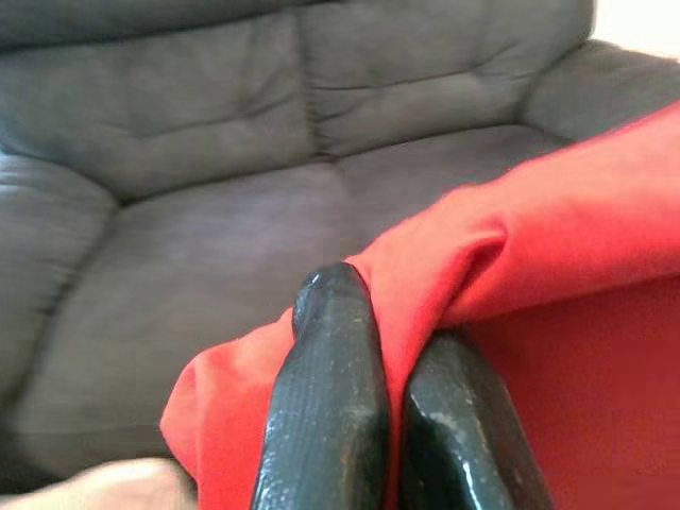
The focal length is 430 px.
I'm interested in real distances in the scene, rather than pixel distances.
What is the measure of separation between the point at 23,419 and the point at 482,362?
0.645 meters

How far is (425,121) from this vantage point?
0.930 meters

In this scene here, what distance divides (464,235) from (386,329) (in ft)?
0.060

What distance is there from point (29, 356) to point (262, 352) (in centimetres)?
58.2

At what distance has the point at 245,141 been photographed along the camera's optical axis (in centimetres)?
89.9

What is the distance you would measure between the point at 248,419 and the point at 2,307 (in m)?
0.616

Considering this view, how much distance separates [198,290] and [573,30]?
94.9 centimetres

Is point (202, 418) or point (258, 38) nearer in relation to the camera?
point (202, 418)

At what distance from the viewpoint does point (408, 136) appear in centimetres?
93.5

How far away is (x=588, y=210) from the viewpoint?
6.3 cm

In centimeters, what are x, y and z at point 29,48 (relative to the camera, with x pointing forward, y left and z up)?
(84.7, 61.9, 40.2)

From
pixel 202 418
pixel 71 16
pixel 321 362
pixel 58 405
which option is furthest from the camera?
pixel 71 16

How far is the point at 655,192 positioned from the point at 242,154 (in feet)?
2.945

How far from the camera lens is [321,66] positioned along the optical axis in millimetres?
902

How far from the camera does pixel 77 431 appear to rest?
21.10 inches

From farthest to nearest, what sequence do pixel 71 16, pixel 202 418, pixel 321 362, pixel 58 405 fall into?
1. pixel 71 16
2. pixel 58 405
3. pixel 202 418
4. pixel 321 362

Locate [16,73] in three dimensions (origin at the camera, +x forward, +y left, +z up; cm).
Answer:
(84.4, 64.2, 35.0)

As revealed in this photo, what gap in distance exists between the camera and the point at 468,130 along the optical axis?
0.940 metres

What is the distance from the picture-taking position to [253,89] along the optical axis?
88.9 cm

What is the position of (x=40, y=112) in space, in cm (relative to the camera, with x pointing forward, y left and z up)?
(84.9, 59.9, 27.8)

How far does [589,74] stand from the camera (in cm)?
87.3

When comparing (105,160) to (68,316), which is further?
(105,160)

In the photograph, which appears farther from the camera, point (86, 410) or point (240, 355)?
point (86, 410)
